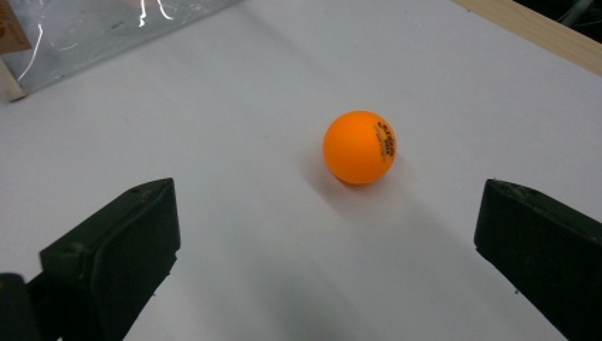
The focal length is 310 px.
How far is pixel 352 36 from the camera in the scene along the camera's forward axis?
256mm

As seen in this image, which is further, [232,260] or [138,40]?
[138,40]

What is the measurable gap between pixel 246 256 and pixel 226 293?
0.063 feet

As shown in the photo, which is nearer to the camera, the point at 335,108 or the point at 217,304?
the point at 217,304

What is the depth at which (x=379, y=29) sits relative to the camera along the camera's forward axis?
262 millimetres

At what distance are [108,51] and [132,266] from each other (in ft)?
0.75

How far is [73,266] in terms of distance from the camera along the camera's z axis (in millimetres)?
53

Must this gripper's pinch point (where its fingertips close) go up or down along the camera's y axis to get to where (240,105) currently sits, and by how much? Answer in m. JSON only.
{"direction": "up", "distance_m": 0.050}

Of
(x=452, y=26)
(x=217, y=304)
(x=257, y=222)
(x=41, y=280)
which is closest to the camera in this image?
(x=41, y=280)

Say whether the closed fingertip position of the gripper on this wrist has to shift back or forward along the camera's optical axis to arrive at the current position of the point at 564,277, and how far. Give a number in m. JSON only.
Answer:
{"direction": "back", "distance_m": 0.047}

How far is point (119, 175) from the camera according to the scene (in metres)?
0.18

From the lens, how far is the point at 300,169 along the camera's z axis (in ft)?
0.60

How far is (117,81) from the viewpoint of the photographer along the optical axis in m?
0.22

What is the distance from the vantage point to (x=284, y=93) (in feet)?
0.71

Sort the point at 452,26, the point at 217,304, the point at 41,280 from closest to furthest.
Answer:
the point at 41,280, the point at 217,304, the point at 452,26

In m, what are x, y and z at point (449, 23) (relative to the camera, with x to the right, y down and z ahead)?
(0.132, -0.130, 0.271)

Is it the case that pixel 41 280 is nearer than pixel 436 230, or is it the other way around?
pixel 41 280

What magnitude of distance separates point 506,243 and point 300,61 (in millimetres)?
194

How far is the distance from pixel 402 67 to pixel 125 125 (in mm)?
201

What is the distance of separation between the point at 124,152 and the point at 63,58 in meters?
0.11

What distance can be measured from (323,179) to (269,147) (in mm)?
40

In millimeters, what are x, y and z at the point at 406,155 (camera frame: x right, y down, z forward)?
(66, -9, 192)

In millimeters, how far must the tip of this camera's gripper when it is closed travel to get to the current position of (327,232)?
58

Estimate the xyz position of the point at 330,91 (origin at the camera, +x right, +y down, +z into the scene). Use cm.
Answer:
(2.1, -5.6, 22.0)

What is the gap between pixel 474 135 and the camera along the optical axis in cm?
20.3

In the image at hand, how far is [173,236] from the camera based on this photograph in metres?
0.08

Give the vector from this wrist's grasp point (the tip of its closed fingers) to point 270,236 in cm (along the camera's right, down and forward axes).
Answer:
(-2.4, 2.8, 4.9)
